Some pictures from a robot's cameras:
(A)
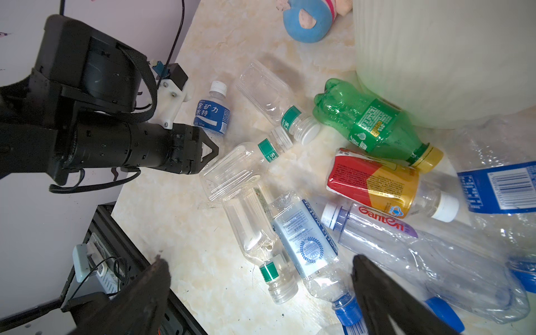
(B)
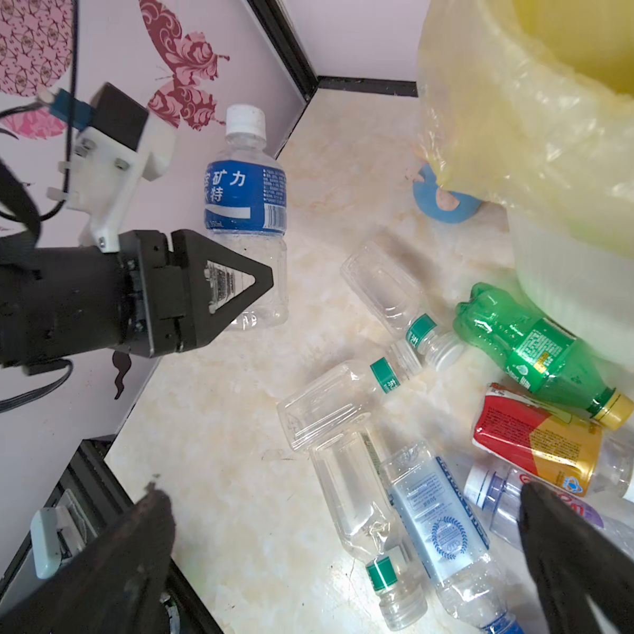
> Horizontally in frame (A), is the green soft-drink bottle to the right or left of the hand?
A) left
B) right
B
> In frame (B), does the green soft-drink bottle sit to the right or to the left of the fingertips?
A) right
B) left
A
